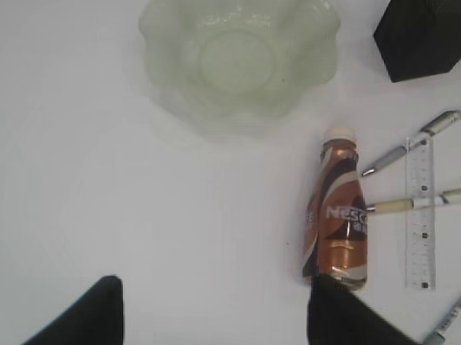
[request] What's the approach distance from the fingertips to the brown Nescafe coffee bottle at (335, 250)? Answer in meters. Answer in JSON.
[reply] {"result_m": 0.234}
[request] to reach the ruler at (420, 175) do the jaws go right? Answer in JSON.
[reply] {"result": true}
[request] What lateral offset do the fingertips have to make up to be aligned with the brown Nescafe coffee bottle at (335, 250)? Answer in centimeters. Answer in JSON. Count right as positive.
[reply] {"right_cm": 10.8}
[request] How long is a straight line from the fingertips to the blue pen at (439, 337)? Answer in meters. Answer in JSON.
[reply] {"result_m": 0.362}
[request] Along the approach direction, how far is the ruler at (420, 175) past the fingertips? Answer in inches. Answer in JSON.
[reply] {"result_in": 13.1}
